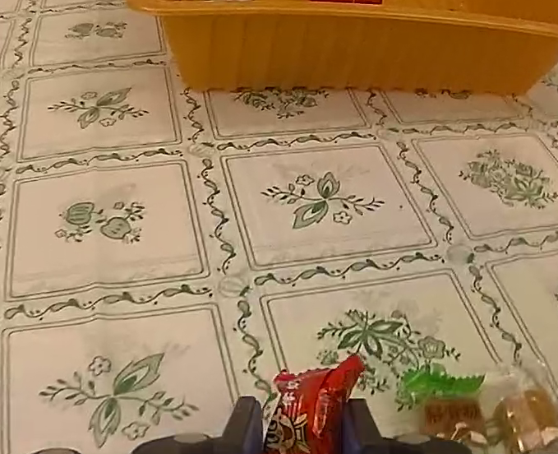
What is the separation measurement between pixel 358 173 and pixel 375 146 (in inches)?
1.01

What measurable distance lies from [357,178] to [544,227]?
3.82 inches

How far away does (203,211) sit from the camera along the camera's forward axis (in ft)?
0.90

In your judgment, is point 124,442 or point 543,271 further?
point 543,271

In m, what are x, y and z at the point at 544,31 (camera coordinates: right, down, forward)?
(0.143, -0.108, 0.301)

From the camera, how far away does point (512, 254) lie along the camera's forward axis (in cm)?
27.0

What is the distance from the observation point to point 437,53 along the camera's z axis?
32.5cm

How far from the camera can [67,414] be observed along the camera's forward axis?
0.647 ft

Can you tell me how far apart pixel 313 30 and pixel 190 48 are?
63 mm

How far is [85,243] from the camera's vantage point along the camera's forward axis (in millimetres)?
253

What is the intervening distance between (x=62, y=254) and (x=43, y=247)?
0.034ft

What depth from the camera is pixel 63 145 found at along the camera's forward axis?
298 mm

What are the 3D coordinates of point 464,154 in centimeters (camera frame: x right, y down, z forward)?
(9.9, -4.0, 31.9)

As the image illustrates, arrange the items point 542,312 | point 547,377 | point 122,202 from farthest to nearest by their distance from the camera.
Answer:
point 122,202, point 542,312, point 547,377

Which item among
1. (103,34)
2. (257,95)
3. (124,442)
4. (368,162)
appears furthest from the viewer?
(103,34)

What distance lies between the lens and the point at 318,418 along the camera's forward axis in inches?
5.53

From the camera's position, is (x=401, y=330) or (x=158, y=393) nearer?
(x=158, y=393)

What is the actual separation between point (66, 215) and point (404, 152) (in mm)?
172

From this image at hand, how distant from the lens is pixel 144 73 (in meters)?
0.35

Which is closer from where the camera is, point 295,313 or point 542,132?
point 295,313

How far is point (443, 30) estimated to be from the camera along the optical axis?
30.5cm

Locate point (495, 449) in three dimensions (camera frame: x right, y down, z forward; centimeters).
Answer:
(7.3, 7.5, 19.0)

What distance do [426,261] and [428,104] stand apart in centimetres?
12.6
